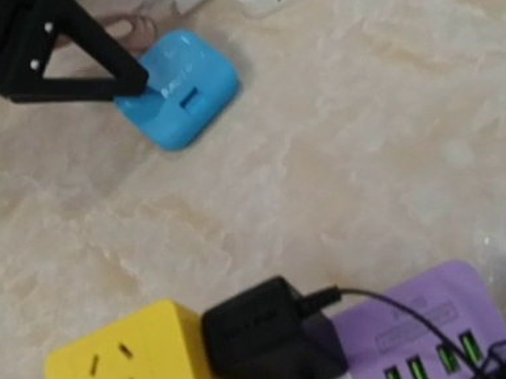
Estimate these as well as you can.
From the camera's viewpoint, should the blue block @ (193, 80) be moved right or left to close the sideways gap to the purple power strip?
Answer: right
Suppose the blue block @ (193, 80) were placed in the purple power strip's spot. Would it appear larger in the camera image than it does now?
Answer: yes
Someone ordered these by distance from the lens, farthest first: the blue block @ (193, 80), then the purple power strip. Is that wrong or correct?
Answer: correct
A point further along the ray from the black plug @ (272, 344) past the blue block @ (193, 80) lies on which side of the blue block @ (193, 80), right or left?
Answer: left
Which of the image's two halves, left or right, should you print if you want the purple power strip out of the print?
Answer: left
